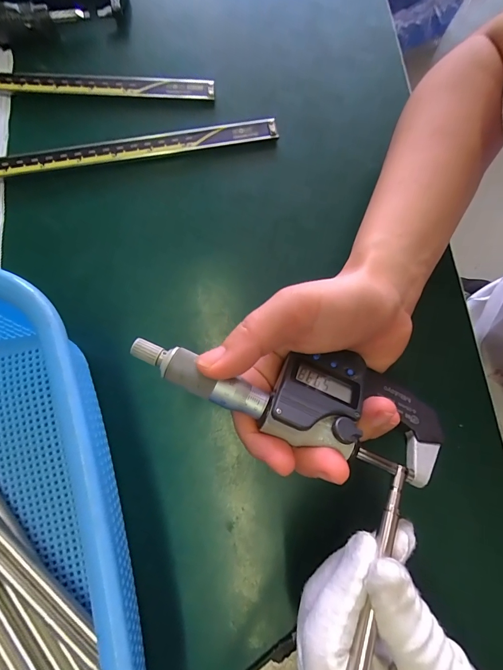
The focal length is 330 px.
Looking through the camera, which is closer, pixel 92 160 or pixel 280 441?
pixel 280 441

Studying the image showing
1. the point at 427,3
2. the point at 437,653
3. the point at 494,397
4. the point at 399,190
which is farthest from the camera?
the point at 427,3

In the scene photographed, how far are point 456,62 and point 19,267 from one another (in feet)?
1.022

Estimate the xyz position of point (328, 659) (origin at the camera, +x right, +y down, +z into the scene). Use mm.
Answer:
(30, 126, 126)

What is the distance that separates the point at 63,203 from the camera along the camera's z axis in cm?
23.1

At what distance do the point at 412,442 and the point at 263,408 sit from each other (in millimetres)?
82

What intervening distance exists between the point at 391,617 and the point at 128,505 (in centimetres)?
14.9

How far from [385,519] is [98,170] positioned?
28.0 centimetres

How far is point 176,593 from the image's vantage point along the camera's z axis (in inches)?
7.89

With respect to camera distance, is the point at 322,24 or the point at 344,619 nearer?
the point at 344,619

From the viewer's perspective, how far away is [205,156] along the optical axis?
0.242 metres

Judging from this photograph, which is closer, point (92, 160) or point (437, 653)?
point (437, 653)

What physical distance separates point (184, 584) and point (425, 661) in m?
0.137

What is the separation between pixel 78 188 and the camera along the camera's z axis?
0.765 ft

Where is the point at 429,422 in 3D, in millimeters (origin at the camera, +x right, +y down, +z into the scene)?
(95, 47, 174)

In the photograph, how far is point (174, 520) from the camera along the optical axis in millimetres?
209

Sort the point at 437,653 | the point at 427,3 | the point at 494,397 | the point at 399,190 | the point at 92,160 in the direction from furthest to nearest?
1. the point at 427,3
2. the point at 494,397
3. the point at 92,160
4. the point at 399,190
5. the point at 437,653

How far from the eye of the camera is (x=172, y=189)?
0.800ft

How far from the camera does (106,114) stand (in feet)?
0.854

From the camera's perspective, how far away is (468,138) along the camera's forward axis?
19.4 cm

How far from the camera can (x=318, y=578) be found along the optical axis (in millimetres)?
153

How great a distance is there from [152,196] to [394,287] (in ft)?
0.600

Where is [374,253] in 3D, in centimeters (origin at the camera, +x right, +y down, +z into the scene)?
(6.4, -4.3, 17.1)
